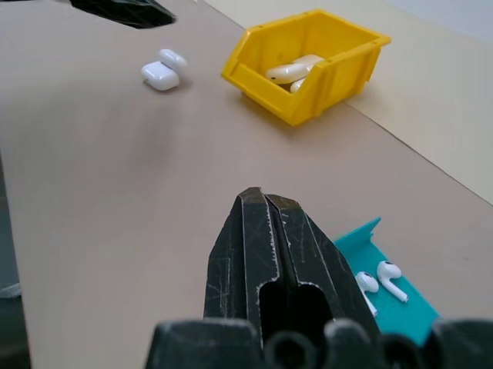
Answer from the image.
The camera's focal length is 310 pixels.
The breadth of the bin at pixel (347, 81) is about fifteen centimetres.
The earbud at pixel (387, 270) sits twenty-two centimetres from the camera.
